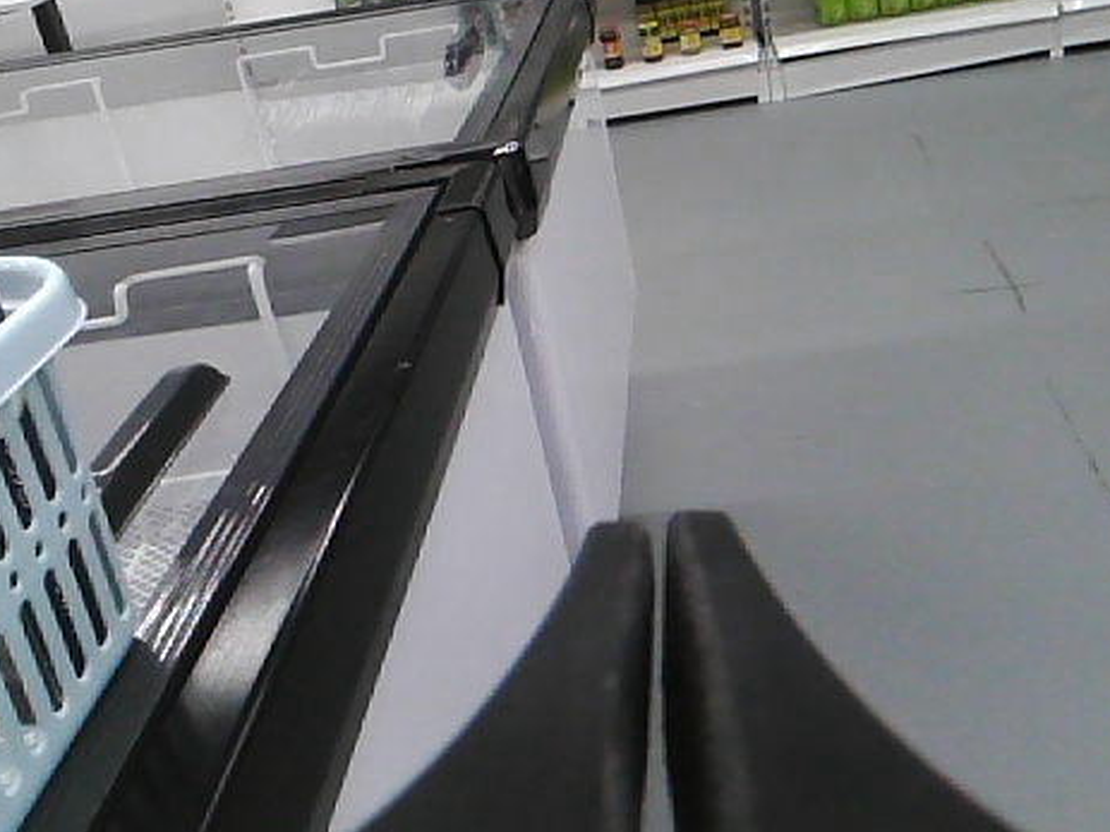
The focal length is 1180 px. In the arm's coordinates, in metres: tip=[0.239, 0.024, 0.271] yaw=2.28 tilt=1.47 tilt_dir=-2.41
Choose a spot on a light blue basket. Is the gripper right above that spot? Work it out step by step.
Light blue basket: at (10, 499)
Where the gripper would land: below the picture
Gap right in the picture ≈ -0.226 m
Gap up in the picture ≈ 0.224 m
Picture right, in the arm's axes = (cos(yaw), sin(yaw)) = (cos(2.28), sin(2.28)) = (-0.651, 0.759)
Picture up, in the arm's axes = (-sin(yaw), cos(yaw)) = (-0.759, -0.651)
Move = gap right × picture right + gap up × picture up = -0.226 × (-0.651, 0.759) + 0.224 × (-0.759, -0.651) = (-0.023, -0.317) m
Goal = tip + move = (0.239, 0.024) + (-0.023, -0.317) = (0.216, -0.293) m
Length of the move = √((-0.023)² + (-0.317)²) = 0.318 m
Lined up (within 0.02 m)? 0.318 ≥ 0.02, so no
